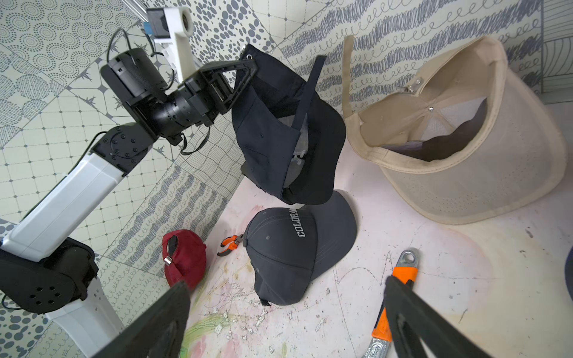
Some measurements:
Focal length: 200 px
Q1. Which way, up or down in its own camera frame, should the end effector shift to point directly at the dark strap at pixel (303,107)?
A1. Up.

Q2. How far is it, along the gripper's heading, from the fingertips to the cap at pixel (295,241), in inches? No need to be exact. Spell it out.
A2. Nine inches.

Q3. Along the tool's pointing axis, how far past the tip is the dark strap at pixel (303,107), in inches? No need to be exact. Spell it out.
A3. Nine inches.

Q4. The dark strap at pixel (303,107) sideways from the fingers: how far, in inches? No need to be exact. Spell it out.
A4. One inch right.

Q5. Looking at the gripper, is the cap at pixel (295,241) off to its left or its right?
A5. Right.

